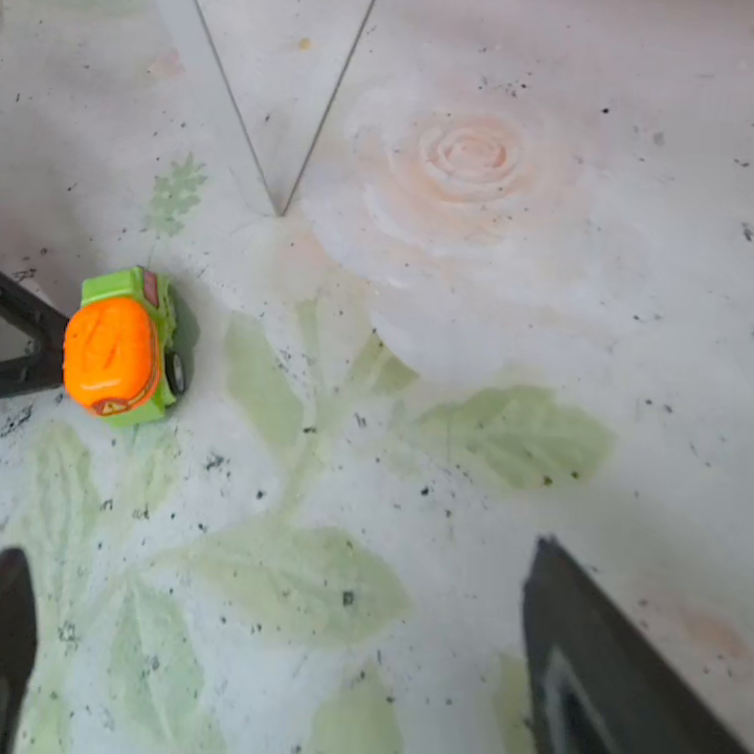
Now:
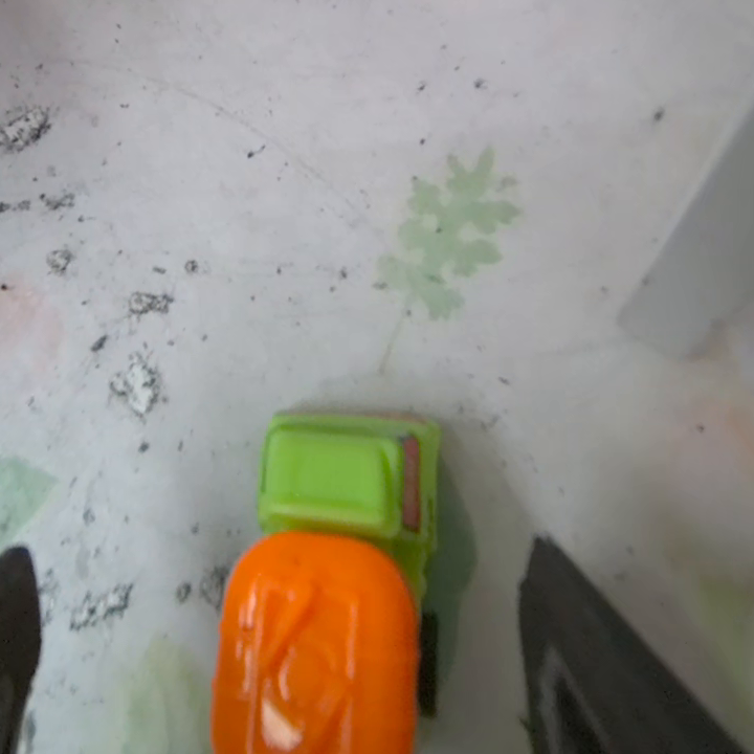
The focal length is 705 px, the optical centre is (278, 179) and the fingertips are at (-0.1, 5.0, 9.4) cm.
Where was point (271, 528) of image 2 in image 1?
[85, 313]
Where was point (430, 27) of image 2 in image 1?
[157, 104]
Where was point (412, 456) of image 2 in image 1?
[151, 277]
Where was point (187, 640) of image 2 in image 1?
[63, 415]
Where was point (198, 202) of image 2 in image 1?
[43, 219]
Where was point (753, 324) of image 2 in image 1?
[308, 193]
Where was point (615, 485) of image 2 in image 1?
[258, 279]
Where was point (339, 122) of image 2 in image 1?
[114, 161]
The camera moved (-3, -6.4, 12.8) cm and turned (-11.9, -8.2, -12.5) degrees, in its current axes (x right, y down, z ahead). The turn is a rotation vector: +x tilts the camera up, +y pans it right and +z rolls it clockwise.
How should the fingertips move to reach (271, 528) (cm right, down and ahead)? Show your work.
Match in image 1: (85, 313)
Lens distortion: small
With the camera's turn undone = (85, 313) rotated by (11.9, 8.2, 12.5) degrees = (184, 132)
Parallax in y = 132 - 528 = -396 px
Pixels from centre = 132 - 179 = -47 px
Depth = (focal length × move down - pixels from centre × move ahead) / parallax = (705 × (-6.4) - (-47) × 12.8) / (-396) = (-4512 - (-601.6)) / (-396) = -3910.4 / (-396) = 9.9 cm
Right of the camera ≈ -0.1 cm
Down from the camera ≈ 4.5 cm
From the fingertips = (right, down, depth) - fingertips = (-0.1, 4.5, 9.9) - (-0.1, 5.0, 9.4) = (0.0, -0.5, 0.5) cm
Between the fingers? maybe
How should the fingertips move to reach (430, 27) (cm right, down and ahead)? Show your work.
Match in image 1: (157, 104)
Lens distortion: small
With the camera's turn undone = (157, 104) rotated by (11.9, 8.2, 12.5) degrees = (291, -61)
Parallax in x = 291 - 430 = -139 px
Pixels from centre = 291 - 278 = 13 px
Depth = (focal length × move right - pixels from centre × move ahead) / parallax = (705 × (-3) - 13 × 12.8) / (-139) = (-2115 - 166.4) / (-139) = -2281.4 / (-139) = 16.4 cm
Right of the camera ≈ 3.6 cm
Down from the camera ≈ -3.3 cm
From the fingertips = (right, down, depth) - fingertips = (3.6, -3.3, 16.4) - (-0.1, 5.0, 9.4) = (3.7, -8.3, 7.0) cm
Between the fingers? no
